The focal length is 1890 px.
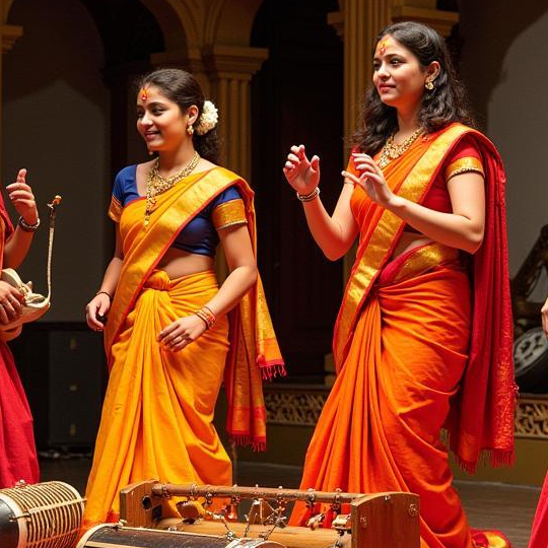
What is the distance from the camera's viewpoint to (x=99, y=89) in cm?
1273

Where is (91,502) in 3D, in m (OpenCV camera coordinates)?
(-0.55, 0.69, 5.79)

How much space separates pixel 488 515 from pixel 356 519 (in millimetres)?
2962

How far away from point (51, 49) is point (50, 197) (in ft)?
3.31

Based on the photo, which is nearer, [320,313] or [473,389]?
[473,389]

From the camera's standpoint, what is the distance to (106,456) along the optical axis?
19.1 ft

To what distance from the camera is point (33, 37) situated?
1251cm

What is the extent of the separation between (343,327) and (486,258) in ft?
1.56

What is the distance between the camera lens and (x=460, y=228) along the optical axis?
5321 millimetres

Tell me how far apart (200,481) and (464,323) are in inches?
38.1

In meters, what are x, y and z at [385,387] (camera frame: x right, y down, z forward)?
(0.32, 0.32, 5.40)

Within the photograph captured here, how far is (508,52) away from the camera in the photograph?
11.4 meters

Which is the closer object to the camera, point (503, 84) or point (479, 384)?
point (479, 384)

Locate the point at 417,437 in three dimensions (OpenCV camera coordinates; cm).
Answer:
(41, 46, 536)

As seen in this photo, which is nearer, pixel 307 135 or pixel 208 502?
pixel 208 502

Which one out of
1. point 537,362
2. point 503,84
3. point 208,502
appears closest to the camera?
point 208,502

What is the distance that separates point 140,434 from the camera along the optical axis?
5811 millimetres

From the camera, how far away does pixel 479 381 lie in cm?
550

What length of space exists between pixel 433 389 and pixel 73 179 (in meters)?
7.44

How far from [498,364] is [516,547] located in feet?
4.19

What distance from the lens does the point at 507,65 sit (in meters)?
11.4

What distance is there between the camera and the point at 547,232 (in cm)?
1061

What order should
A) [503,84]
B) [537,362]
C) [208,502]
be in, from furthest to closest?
[503,84]
[537,362]
[208,502]
